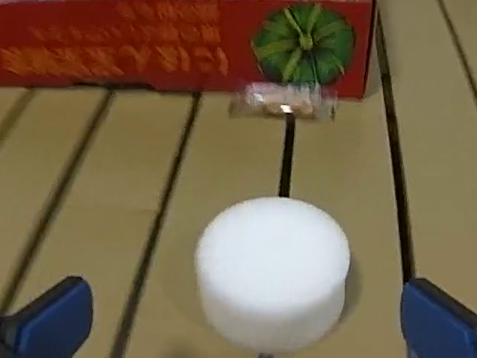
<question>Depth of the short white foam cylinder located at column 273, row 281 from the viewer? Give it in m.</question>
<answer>0.202 meters</answer>
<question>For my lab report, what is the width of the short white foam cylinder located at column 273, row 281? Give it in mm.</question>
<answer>59 millimeters</answer>
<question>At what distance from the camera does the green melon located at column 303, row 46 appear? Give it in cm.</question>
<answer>32.1 centimeters</answer>
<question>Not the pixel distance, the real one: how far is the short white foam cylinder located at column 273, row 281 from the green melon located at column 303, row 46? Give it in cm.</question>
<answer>16.3 centimeters</answer>
